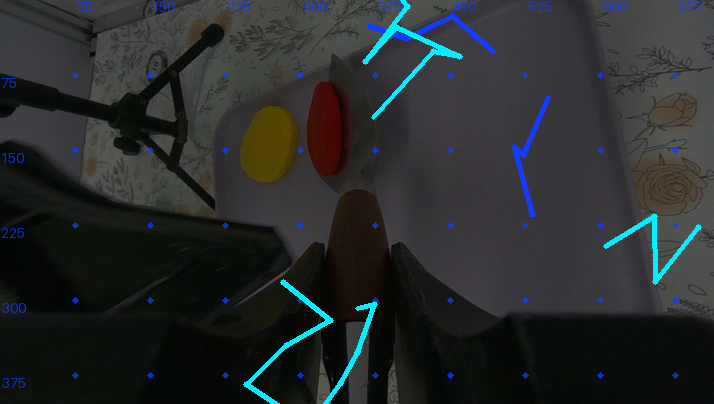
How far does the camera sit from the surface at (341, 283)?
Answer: 11.6 cm.
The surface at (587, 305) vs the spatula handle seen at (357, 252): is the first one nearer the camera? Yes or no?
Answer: No.
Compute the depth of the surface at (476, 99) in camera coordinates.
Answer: 22.9 cm.
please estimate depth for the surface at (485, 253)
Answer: 22.0 cm.
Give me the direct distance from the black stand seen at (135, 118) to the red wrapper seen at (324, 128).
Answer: 20.1 cm.
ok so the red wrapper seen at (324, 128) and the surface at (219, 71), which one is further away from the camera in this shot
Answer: The surface at (219, 71).
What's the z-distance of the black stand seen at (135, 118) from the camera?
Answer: 32.4 cm.
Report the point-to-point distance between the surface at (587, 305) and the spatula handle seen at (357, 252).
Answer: 14.2 cm.
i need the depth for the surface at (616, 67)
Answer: 19.5 cm.
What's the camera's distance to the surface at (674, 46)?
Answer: 18.3 cm.
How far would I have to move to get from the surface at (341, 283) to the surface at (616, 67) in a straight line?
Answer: 19.3 cm.
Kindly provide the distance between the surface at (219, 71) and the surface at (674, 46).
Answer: 35.8 cm.
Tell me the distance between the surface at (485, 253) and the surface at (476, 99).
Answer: 9.6 cm.
